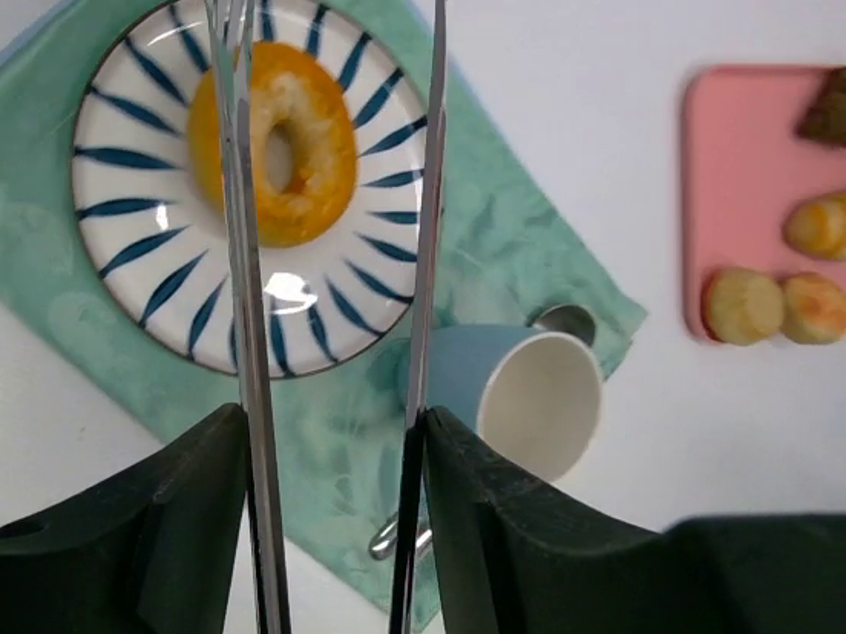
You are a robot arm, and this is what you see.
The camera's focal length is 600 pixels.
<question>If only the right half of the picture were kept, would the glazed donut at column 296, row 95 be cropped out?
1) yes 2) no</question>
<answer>1)</answer>
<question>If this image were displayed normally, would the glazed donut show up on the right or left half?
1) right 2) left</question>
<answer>2)</answer>
